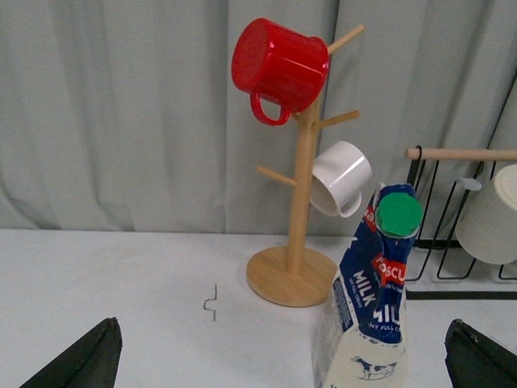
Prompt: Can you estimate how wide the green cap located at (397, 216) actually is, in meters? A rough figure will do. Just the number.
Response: 0.03

